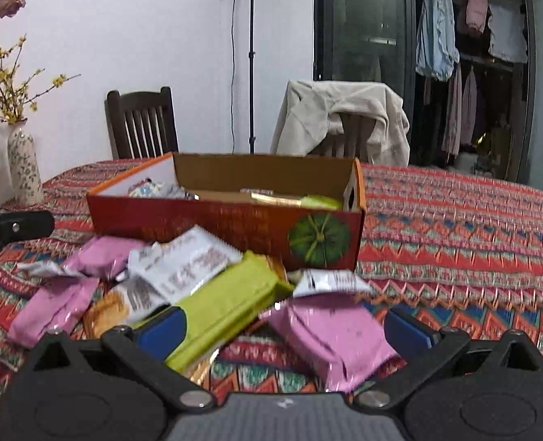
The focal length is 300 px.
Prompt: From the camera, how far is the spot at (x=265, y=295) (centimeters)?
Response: ~22.4 centimeters

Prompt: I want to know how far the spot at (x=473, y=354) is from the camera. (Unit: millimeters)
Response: ~69 millimeters

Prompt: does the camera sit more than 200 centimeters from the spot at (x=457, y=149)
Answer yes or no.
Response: yes

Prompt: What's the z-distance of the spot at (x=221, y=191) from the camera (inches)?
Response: ~21.1 inches

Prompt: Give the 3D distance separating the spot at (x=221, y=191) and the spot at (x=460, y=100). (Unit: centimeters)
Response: ~305.1 centimeters

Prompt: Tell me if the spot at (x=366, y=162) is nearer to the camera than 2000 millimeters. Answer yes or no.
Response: yes

